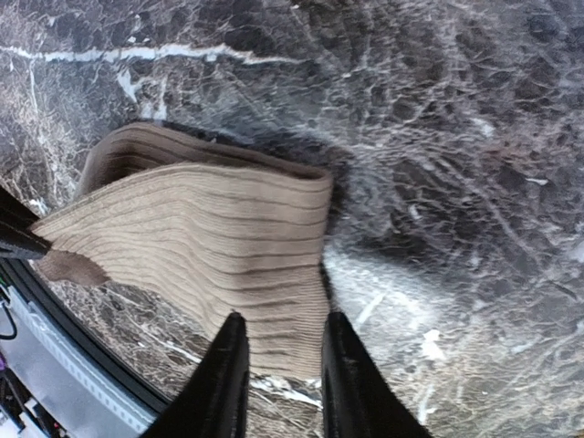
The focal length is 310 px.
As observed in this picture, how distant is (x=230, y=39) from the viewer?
0.109 metres

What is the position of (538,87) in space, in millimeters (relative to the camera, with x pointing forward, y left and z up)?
(77, -90, 46)

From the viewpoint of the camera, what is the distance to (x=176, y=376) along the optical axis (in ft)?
0.633

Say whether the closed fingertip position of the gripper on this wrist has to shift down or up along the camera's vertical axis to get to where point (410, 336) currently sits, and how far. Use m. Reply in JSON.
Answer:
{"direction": "down", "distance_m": 0.022}

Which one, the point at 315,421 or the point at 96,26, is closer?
the point at 96,26

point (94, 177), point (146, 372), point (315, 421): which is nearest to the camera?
point (94, 177)

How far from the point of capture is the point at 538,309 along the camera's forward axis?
100 mm

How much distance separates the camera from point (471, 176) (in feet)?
0.317

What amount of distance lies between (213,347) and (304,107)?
8.6 cm

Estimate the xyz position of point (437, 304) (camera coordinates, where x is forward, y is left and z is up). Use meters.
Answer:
(0.116, -0.064, -0.035)

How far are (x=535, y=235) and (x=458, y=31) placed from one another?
0.263 feet

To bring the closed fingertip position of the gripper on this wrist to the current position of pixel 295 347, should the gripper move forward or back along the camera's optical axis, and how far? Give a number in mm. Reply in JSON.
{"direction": "forward", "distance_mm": 42}

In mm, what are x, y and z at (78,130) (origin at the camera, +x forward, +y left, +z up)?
(152, 120, 52)

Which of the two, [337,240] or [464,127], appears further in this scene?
[337,240]

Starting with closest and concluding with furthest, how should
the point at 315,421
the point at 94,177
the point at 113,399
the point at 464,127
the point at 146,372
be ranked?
the point at 464,127
the point at 94,177
the point at 315,421
the point at 146,372
the point at 113,399

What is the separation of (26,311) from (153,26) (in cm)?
34.1

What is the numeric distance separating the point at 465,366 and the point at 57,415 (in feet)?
2.257

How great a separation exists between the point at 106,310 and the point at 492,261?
0.776ft

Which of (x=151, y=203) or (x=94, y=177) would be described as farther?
(x=94, y=177)

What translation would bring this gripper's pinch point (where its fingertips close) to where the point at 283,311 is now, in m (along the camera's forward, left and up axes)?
(0.038, 0.001, -0.006)

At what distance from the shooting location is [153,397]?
0.219 m

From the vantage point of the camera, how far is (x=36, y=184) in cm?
18.6

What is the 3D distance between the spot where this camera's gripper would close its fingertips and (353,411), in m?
0.036

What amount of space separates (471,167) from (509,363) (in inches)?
3.84

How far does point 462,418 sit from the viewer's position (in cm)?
12.9

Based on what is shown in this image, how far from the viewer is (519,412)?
11.6cm

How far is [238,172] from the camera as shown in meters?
0.101
